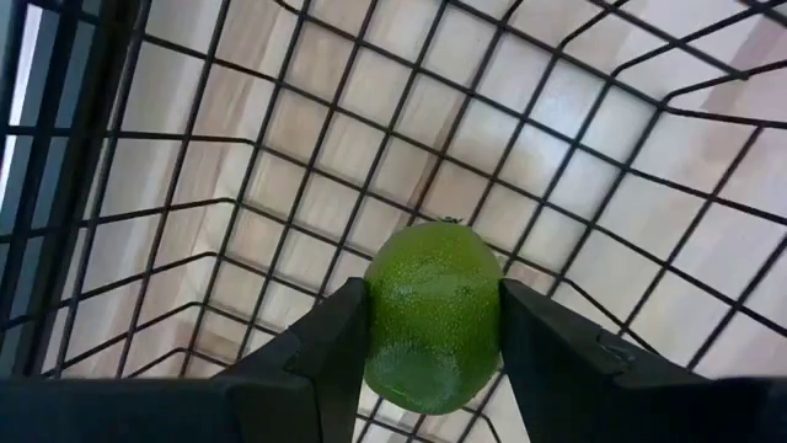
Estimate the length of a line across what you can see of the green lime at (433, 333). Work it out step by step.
Real span ≈ 5.1 cm
Edges: (433, 220), (433, 414)
Span in pixels = 414 - 220 = 194 px
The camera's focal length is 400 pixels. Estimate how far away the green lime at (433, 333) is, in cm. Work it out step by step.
Depth = focal length · real span / span in pixels = 400 · 5.1 / 194 = 10.5 cm
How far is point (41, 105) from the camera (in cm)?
15.6
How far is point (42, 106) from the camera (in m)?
0.156
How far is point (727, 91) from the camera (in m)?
0.165
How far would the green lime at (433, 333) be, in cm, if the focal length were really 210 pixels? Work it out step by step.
Depth = focal length · real span / span in pixels = 210 · 5.1 / 194 = 5.5 cm
